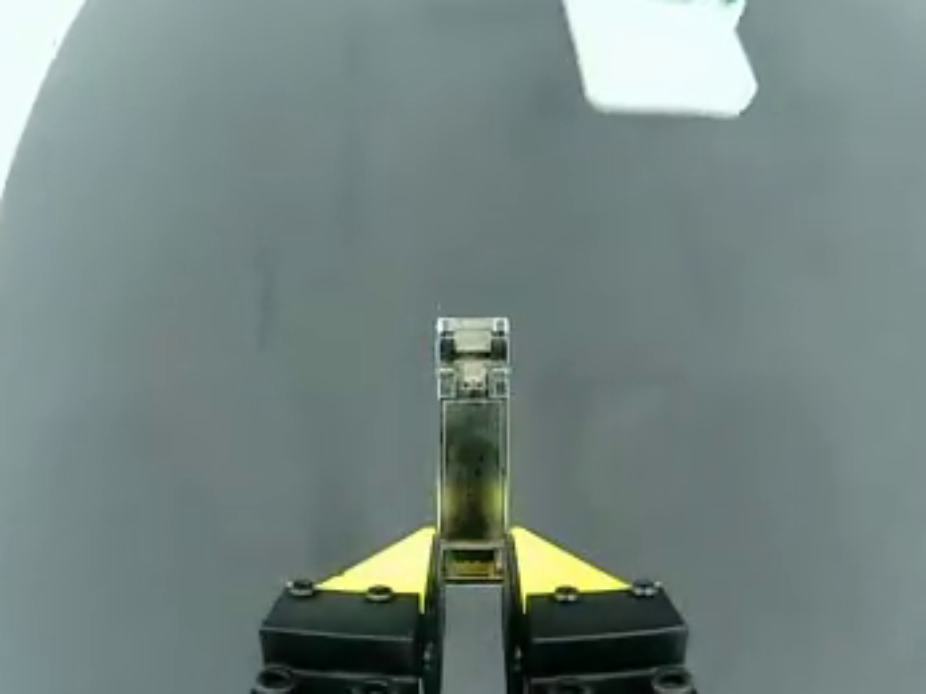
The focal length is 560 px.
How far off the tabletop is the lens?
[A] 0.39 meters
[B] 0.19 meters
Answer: [B] 0.19 meters
